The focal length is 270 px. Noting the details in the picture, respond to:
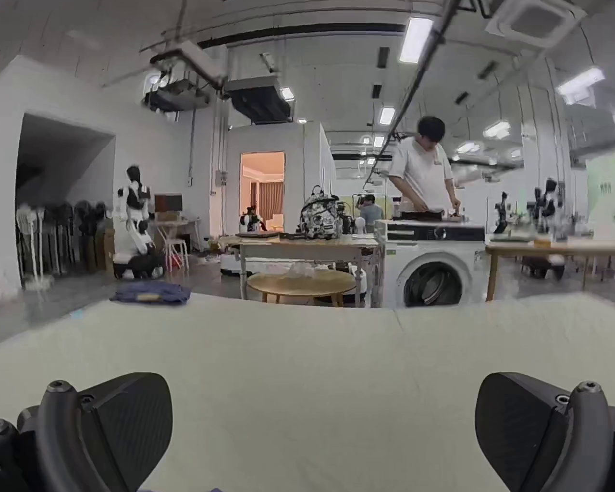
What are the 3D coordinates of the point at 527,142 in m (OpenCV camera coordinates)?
(5.378, -2.526, 4.947)

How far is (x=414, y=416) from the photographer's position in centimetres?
37.3

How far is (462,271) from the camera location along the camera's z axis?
4.407ft

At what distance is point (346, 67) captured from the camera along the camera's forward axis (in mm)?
6758

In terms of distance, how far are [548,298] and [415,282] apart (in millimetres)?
741

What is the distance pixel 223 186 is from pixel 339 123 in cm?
433.8

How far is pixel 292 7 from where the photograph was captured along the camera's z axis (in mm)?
3565

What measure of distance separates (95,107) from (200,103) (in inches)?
96.32

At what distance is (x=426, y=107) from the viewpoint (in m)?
8.044

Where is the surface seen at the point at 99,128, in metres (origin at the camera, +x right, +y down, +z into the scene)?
(-3.491, -1.919, 3.433)

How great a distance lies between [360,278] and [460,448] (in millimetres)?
1473

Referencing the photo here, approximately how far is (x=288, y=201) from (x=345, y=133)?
352.1cm

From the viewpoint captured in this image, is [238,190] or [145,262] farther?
[238,190]

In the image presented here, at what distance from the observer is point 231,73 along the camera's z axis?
5.606 metres

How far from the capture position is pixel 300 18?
4156 mm

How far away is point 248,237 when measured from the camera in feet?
5.557

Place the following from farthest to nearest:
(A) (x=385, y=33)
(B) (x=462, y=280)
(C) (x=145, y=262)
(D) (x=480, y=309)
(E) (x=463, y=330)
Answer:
1. (A) (x=385, y=33)
2. (C) (x=145, y=262)
3. (B) (x=462, y=280)
4. (D) (x=480, y=309)
5. (E) (x=463, y=330)

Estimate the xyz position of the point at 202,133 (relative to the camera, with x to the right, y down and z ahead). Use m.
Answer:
(-2.437, -2.563, 5.683)

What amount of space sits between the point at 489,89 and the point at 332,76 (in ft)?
16.630

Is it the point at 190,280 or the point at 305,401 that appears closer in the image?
the point at 305,401

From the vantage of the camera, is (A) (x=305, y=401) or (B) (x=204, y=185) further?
(B) (x=204, y=185)

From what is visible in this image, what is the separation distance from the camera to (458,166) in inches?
302.42

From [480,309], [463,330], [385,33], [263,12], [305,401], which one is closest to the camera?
[305,401]
